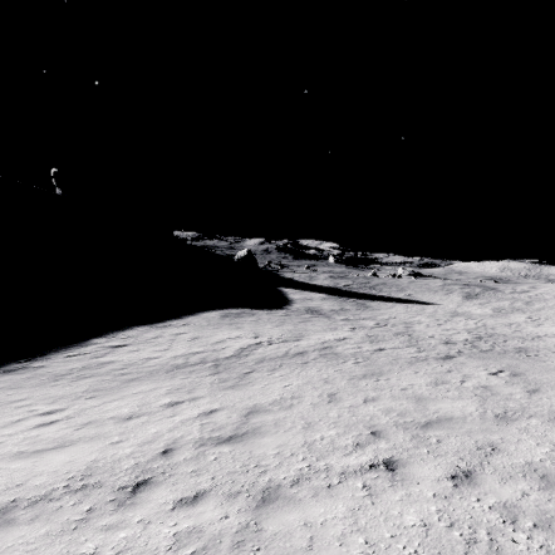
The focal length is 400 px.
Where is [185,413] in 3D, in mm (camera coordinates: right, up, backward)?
(-2394, -3550, -9883)

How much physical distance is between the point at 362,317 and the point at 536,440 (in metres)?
25.0

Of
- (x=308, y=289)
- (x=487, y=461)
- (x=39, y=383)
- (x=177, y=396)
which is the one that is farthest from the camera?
(x=308, y=289)

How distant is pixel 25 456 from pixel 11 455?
0.38 meters

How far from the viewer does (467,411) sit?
30.3 feet

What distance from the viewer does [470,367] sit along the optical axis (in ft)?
44.5

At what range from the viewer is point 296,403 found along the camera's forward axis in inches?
400

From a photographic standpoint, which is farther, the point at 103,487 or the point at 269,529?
the point at 103,487

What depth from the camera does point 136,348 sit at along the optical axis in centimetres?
1863

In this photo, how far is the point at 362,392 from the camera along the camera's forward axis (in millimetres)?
10924

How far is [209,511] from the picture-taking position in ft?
17.8

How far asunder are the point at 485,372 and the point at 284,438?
26.0 feet

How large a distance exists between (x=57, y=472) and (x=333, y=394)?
6.83m

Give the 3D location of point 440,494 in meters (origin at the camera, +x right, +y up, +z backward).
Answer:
(2.29, -3.11, -5.70)

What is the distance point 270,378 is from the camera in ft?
42.3

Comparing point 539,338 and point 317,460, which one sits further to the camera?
point 539,338

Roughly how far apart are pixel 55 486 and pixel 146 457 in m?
1.64

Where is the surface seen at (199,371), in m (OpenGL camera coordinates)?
(-2.94, -3.53, -14.39)

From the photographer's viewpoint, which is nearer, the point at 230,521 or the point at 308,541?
the point at 308,541

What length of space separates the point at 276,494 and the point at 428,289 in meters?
48.7

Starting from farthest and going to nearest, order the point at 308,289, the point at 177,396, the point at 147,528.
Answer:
the point at 308,289 → the point at 177,396 → the point at 147,528

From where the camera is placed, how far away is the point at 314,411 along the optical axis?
9.50 meters

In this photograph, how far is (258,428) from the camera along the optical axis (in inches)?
337
